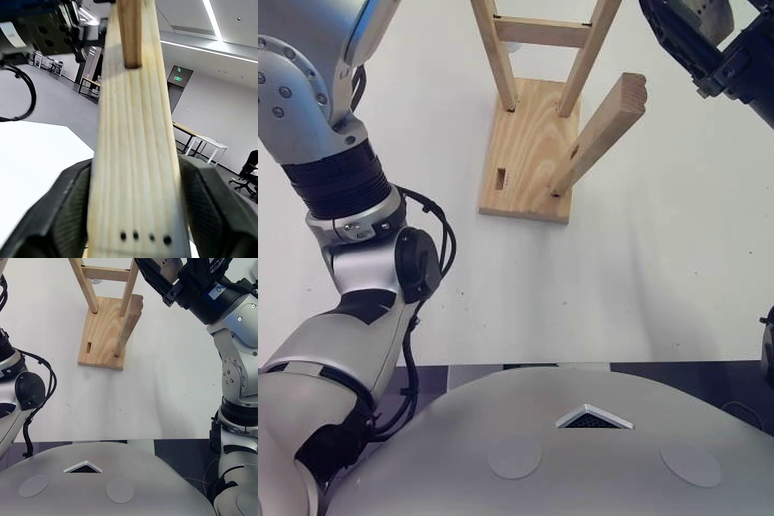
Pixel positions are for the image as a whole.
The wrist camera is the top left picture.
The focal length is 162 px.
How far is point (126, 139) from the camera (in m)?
0.08
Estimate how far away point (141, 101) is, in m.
0.09
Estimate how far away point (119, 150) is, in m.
0.08
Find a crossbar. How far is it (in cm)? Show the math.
Pixel: (129, 32)
Opposite edges: (120, 34), (141, 34)
Apparent size = 141 - 120 = 21 px
Physical size: about 1.1 cm
Distance from the camera = focal length * physical size / apparent size = 162 * 1.1 / 21 = 8.5 cm
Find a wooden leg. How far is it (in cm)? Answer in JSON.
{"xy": [133, 135], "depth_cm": 8.4}
